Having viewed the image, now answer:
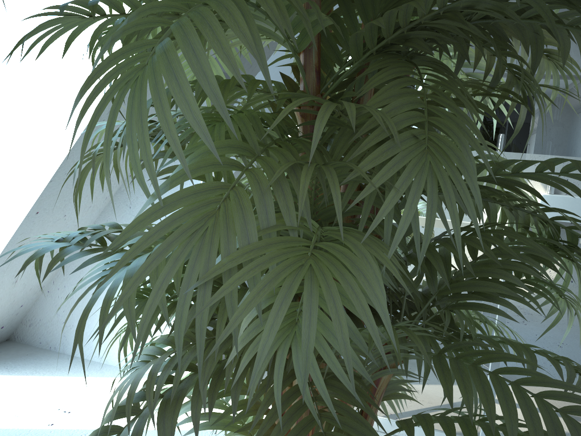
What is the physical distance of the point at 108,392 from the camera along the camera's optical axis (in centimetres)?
208

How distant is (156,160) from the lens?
2.73 ft

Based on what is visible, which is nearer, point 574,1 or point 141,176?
point 141,176

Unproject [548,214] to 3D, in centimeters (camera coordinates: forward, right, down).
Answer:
(235, 120, -2)

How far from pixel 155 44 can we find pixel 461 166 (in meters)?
0.27

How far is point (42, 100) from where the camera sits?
178 centimetres

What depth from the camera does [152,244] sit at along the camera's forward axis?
70cm

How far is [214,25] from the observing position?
0.38 m

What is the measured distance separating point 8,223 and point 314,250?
6.06 ft

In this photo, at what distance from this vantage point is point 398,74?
1.71 ft

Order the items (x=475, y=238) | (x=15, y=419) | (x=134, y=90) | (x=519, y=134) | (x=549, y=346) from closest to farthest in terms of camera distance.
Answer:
1. (x=134, y=90)
2. (x=475, y=238)
3. (x=519, y=134)
4. (x=15, y=419)
5. (x=549, y=346)

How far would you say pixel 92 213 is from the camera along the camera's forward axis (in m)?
2.22

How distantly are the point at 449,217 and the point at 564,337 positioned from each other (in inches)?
37.8

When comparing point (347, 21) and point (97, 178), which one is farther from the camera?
point (97, 178)

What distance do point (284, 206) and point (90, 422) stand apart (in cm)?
180

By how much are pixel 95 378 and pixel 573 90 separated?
2.46m

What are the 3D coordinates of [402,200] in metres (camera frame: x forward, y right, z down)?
(0.69, 0.15, -0.02)

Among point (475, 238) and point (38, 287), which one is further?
point (38, 287)

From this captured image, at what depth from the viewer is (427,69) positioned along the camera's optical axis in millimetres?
587

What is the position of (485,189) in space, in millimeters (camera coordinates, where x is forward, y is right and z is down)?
(679, 262, -39)

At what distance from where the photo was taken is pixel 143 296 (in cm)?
68

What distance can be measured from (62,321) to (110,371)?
1.18 ft

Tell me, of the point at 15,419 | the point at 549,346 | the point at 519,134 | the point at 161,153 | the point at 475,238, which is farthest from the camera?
the point at 549,346
